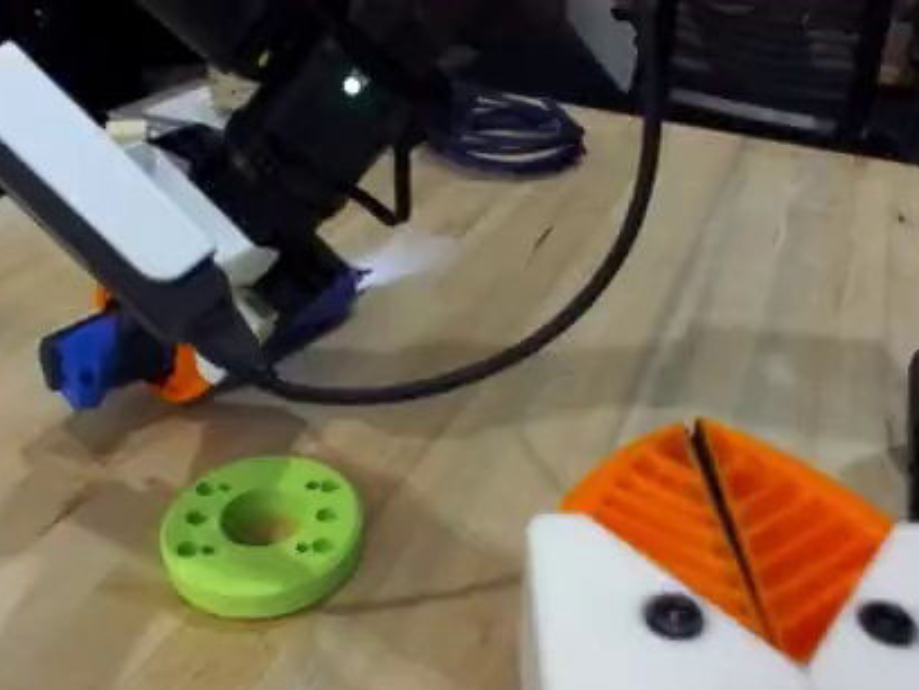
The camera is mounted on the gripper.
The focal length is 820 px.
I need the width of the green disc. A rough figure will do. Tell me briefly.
From the image, the width of the green disc is estimated at 0.09 metres.

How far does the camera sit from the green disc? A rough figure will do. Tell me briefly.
In camera coordinates, the green disc has a depth of 0.39 metres.

